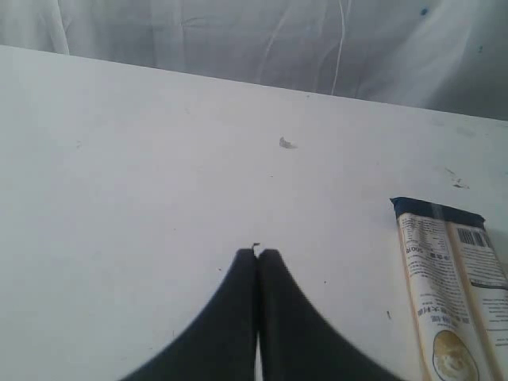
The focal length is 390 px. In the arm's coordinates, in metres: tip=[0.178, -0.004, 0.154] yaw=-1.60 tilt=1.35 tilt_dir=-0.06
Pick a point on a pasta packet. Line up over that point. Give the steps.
Pasta packet: at (452, 285)
Spot straight below the gripper: below the picture
Error right in the picture ≈ 0.187 m
Error up in the picture ≈ 0.142 m
Picture right, in the arm's axes = (cos(yaw), sin(yaw)) = (cos(-1.60), sin(-1.60)) = (-0.029, -1.000)
Picture up, in the arm's axes = (-sin(yaw), cos(yaw)) = (1.000, -0.029)
Move = error right * picture right + error up * picture up = 0.187 * (-0.029, -1.000) + 0.142 * (1.000, -0.029) = (0.137, -0.191) m
Goal = tip + move = (0.178, -0.004) + (0.137, -0.191) = (0.315, -0.195) m
Distance to move = sqrt(0.137^2 + (-0.191)^2) = 0.235 m
Already lined up (within 0.02 m)? 0.235 >= 0.02, so no
